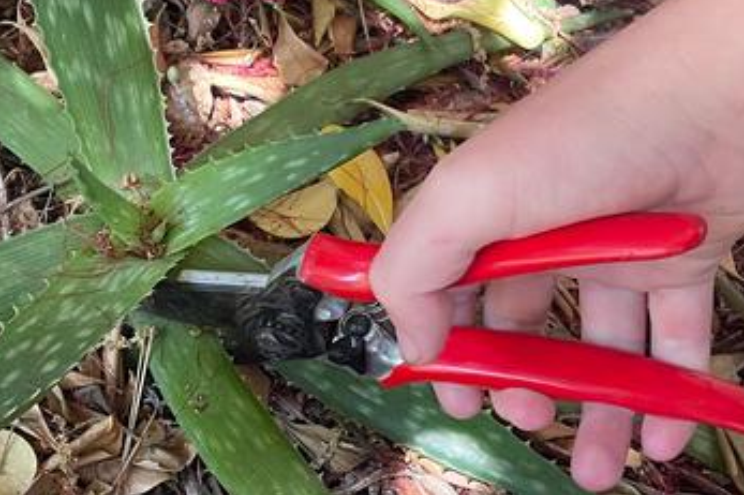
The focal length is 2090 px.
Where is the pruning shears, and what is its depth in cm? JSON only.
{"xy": [470, 356], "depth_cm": 65.7}
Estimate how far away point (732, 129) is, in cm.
63.2
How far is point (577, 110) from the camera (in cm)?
62.2
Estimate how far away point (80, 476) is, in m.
0.744
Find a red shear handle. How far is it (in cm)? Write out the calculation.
Position in the image: (519, 253)
Endpoints: (301, 275), (704, 232)
Apparent size = √((704 - 301)² + (275 - 232)²) = 405 px
True size ≈ 12.2 cm
Depth = focal length · true size / apparent size = 2090 · 12.2 / 405 = 63.0 cm
